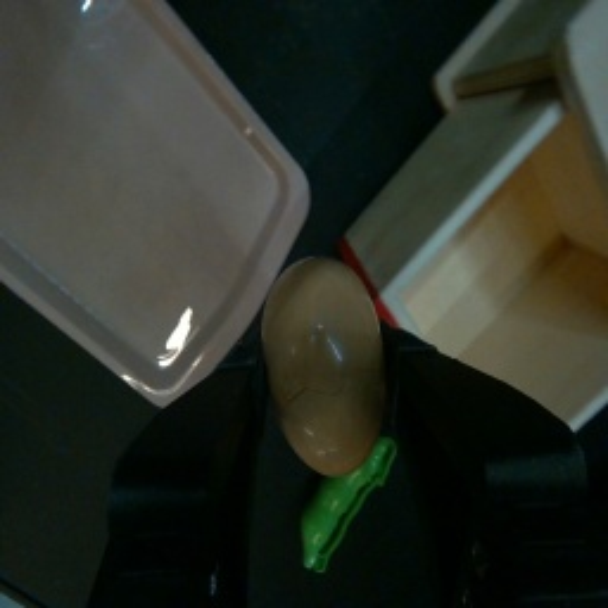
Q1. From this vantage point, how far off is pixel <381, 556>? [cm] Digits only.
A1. 32.0

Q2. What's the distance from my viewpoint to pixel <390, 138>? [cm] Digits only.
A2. 22.9

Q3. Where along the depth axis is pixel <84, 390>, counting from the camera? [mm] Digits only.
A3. 249

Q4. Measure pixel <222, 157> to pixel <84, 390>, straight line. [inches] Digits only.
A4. 5.9

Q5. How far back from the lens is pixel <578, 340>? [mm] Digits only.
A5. 205

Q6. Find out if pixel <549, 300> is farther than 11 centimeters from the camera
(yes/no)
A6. Yes.

